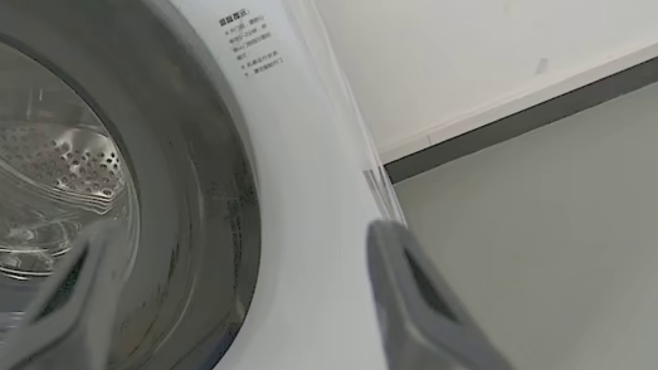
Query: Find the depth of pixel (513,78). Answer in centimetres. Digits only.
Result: 111.3
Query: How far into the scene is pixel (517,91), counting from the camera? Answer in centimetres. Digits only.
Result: 112.5
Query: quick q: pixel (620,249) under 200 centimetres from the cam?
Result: Yep
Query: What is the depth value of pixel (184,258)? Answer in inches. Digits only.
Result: 18.6
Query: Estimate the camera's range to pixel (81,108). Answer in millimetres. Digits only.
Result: 478
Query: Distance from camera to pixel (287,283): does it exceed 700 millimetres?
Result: Nope
